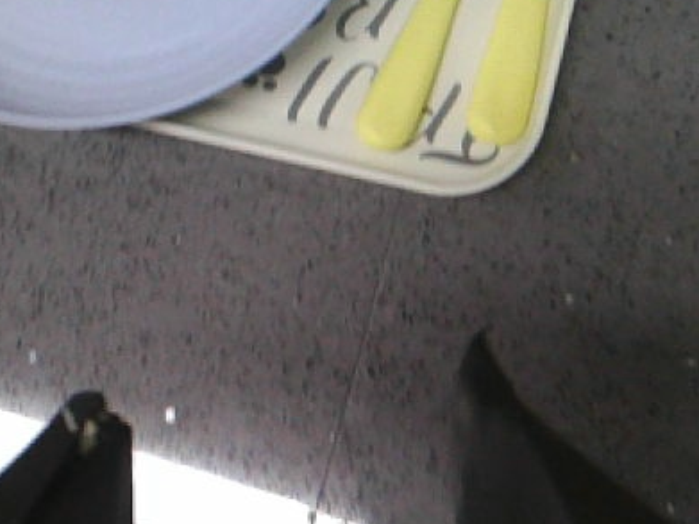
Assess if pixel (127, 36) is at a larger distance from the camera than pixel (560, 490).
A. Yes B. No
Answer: A
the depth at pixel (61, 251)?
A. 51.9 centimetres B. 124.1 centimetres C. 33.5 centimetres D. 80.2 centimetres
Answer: C
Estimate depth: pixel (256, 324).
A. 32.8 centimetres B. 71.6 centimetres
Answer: A
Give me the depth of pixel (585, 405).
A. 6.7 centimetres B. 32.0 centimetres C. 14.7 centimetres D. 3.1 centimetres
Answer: B
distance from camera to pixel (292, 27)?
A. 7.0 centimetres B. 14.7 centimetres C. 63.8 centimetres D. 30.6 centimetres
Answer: D
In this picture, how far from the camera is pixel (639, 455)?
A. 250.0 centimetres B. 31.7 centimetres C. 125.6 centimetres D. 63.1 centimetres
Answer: B
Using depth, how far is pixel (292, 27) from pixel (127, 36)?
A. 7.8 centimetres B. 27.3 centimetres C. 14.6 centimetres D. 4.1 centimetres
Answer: A
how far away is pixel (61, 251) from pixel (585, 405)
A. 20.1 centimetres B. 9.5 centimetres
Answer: A
